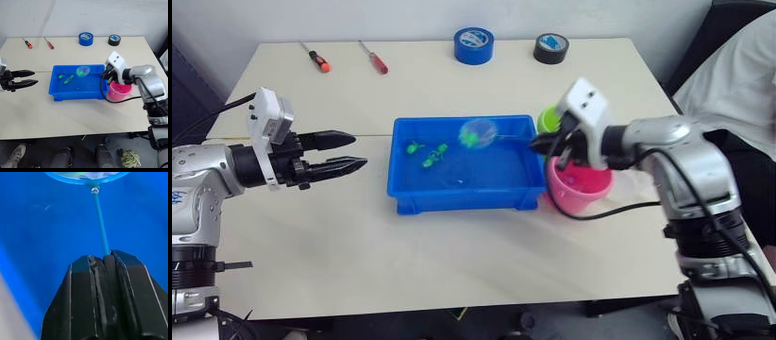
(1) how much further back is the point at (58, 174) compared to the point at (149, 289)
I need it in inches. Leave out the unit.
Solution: 4.5
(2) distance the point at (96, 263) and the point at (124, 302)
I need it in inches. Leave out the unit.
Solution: 0.8
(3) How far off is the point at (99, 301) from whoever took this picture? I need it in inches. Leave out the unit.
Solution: 2.5
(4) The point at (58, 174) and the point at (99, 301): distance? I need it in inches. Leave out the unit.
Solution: 5.6
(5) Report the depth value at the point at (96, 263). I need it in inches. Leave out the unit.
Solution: 3.1
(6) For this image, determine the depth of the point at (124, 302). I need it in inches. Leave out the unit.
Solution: 2.5
